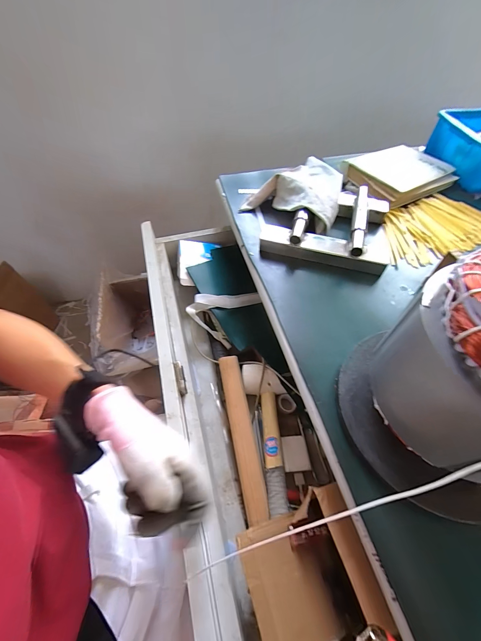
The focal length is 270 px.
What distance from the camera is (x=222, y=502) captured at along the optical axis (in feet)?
1.30

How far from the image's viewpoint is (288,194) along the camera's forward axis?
481 millimetres

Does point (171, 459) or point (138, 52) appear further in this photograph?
point (138, 52)

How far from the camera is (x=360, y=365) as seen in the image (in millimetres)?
324

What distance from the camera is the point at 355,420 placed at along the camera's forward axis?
287mm

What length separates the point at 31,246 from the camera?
1.02 meters

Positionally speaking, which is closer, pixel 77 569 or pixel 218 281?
pixel 77 569

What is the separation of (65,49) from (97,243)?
1.938 ft

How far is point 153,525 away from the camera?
245 mm

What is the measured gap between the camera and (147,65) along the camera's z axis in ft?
2.10

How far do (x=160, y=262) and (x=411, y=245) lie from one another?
0.46 meters

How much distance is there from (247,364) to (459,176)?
23.15 inches

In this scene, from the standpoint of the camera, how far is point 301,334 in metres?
0.37

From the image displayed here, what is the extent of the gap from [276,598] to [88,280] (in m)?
1.17

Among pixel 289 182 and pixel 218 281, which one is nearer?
pixel 289 182

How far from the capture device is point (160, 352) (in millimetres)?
412

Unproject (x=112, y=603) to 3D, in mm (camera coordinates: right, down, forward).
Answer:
(-130, 285, 276)

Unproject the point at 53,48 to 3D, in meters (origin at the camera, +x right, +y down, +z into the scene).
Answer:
(-0.432, -0.628, 0.631)

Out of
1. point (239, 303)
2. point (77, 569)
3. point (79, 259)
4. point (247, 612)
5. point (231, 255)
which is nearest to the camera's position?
point (77, 569)

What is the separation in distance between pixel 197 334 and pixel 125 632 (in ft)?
1.31

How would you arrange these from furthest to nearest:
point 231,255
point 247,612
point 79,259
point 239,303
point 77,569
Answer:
point 79,259
point 231,255
point 239,303
point 247,612
point 77,569

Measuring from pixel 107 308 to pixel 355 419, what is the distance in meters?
0.73

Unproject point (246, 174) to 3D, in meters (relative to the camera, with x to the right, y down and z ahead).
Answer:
(0.013, -0.316, 0.593)
